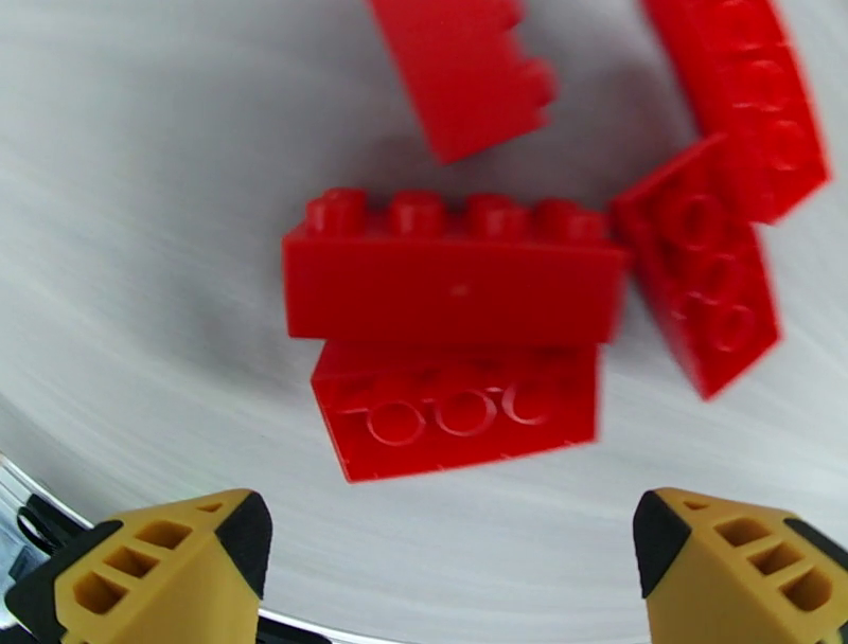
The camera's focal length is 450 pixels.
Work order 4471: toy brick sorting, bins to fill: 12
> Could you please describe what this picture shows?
Several red toy building bricks lie on a pale grey surface, with two yellow and black gripper fingers visible at the bottom corners.
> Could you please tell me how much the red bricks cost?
Sorry, the photo can't tell me that.
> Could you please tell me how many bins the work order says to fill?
12 bins
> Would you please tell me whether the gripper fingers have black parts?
Yes, they do.
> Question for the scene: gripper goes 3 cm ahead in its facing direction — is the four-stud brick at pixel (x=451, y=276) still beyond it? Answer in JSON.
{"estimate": false}
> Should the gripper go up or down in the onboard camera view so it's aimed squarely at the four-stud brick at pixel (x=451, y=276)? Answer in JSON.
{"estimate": "up"}
